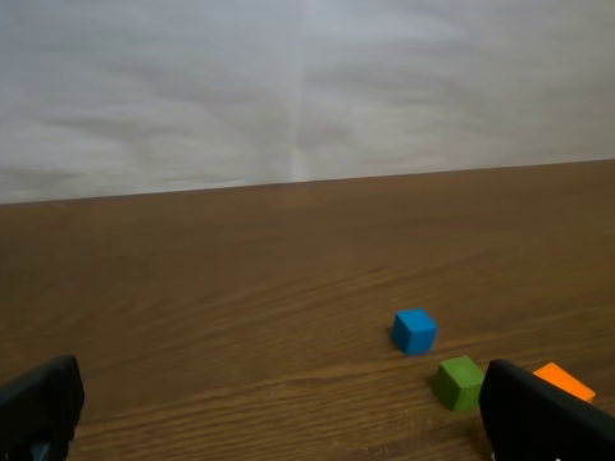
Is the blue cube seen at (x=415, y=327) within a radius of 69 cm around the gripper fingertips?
yes
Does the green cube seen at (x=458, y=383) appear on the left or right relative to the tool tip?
right
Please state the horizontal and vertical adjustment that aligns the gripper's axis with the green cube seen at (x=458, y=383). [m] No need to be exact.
right 0.12, then down 0.16
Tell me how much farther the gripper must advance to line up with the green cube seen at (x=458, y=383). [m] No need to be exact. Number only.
0.16
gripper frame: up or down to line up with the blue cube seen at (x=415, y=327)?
down
